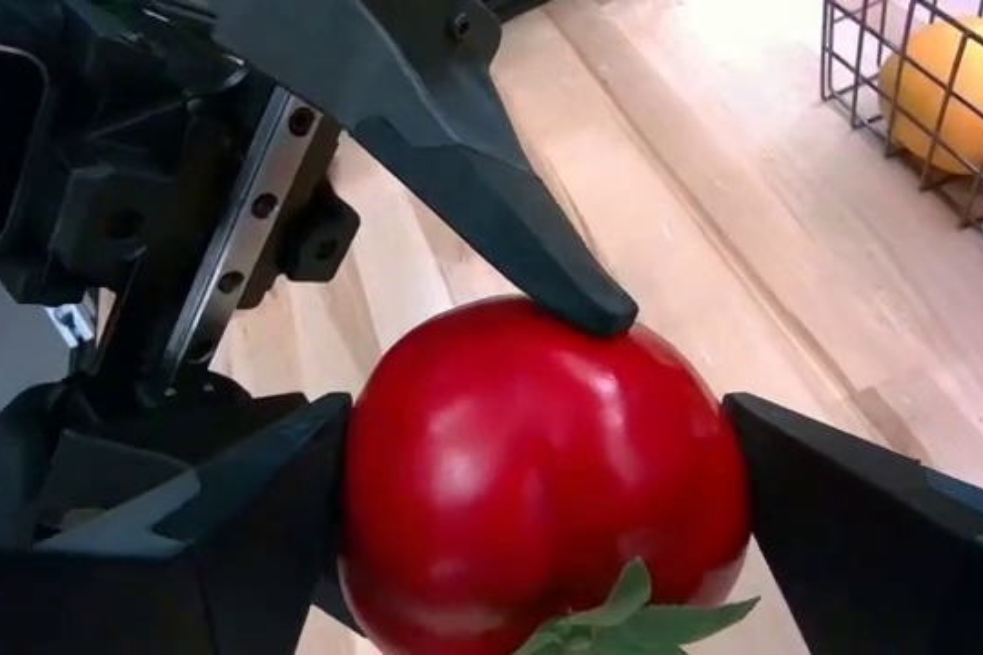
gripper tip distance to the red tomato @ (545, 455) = 3.2 centimetres
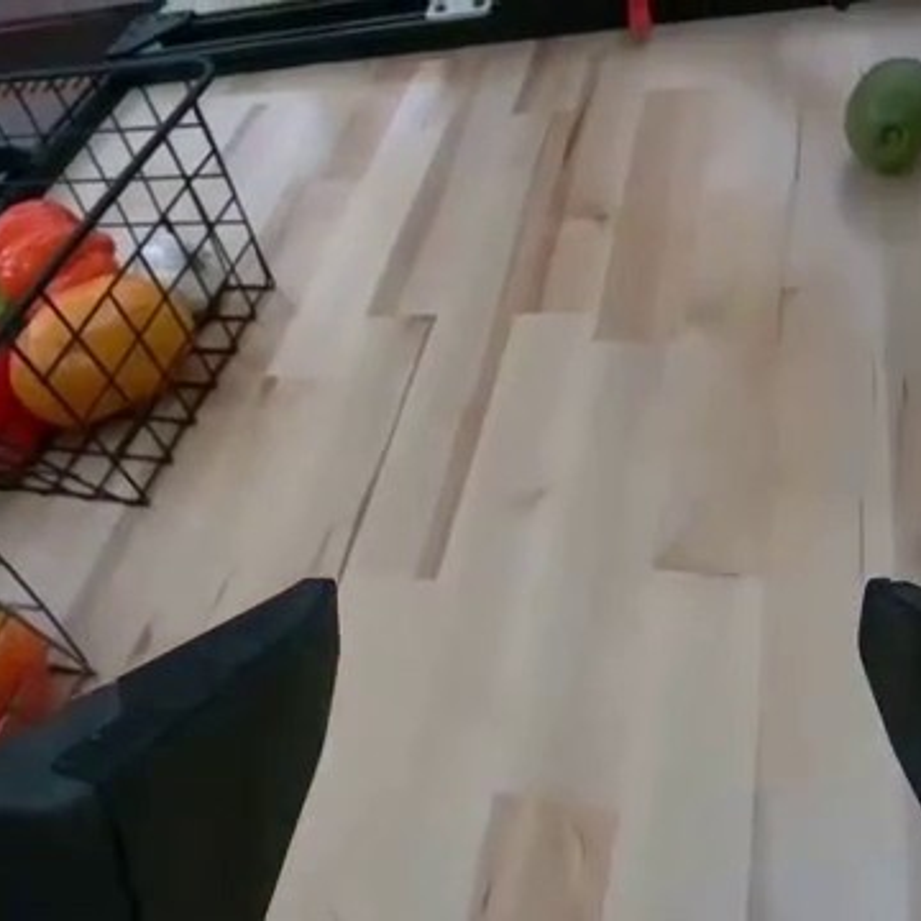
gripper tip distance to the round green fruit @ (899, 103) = 39.5 centimetres
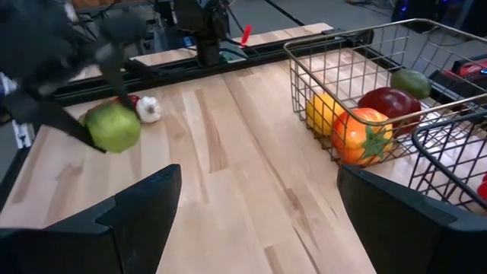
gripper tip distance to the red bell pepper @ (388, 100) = 32.9 centimetres
